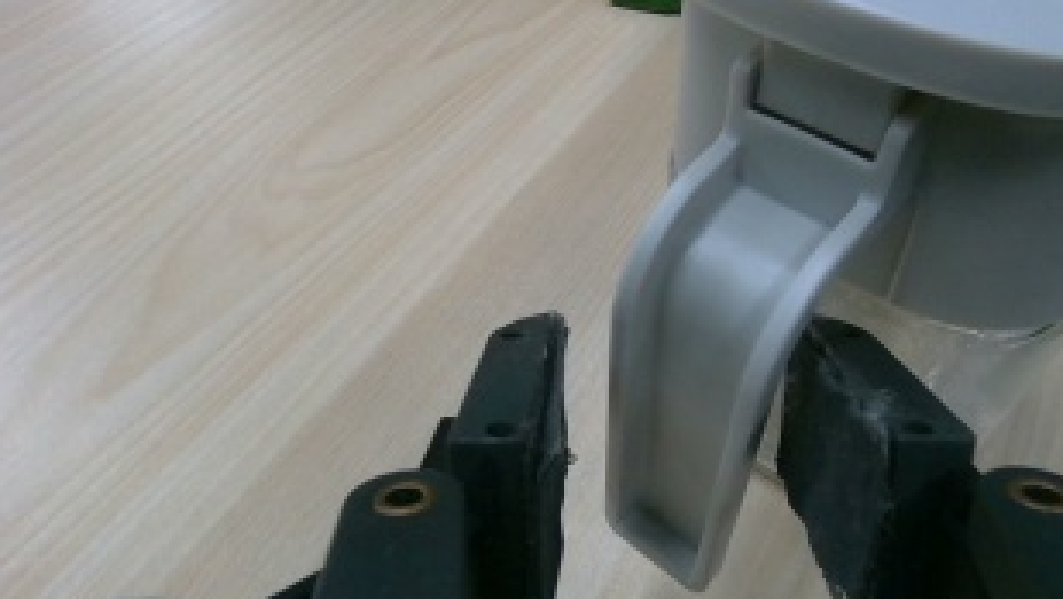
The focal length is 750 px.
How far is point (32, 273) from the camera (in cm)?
20.7
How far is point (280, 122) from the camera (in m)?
0.250
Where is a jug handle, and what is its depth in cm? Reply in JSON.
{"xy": [779, 197], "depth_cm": 10.8}
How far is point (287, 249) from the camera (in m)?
0.212
